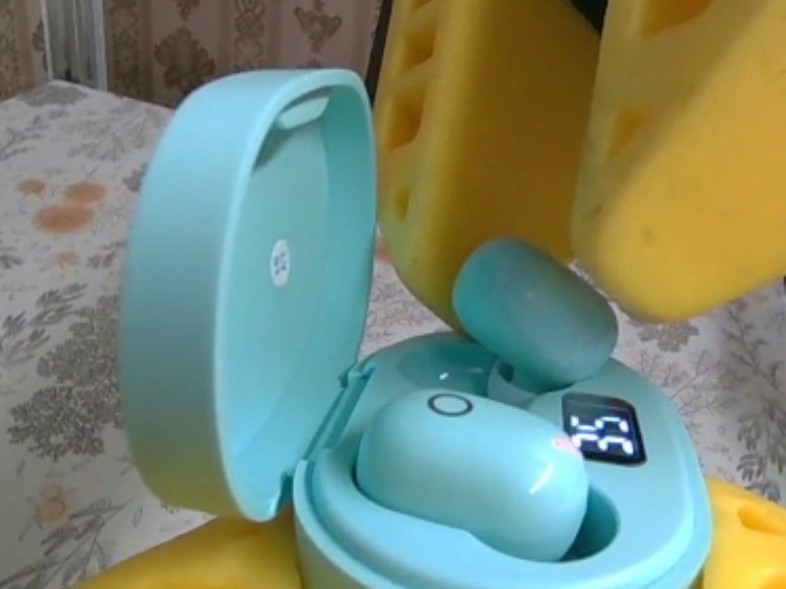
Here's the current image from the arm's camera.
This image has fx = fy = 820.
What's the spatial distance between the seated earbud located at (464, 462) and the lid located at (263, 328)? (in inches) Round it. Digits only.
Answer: 1
